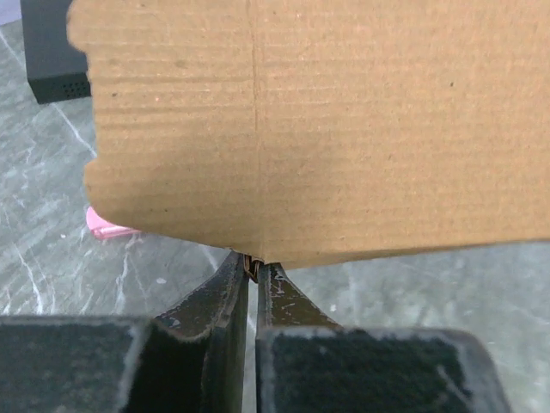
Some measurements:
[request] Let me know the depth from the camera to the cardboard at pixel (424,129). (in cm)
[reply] The depth is 11.4 cm.
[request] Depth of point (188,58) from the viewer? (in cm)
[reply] It's 10.3 cm away.
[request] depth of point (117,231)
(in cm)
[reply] About 24.3 cm.
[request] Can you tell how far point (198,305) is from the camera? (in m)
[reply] Close to 0.086 m.
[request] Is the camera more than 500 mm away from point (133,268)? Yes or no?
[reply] no
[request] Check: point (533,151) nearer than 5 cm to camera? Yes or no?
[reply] no
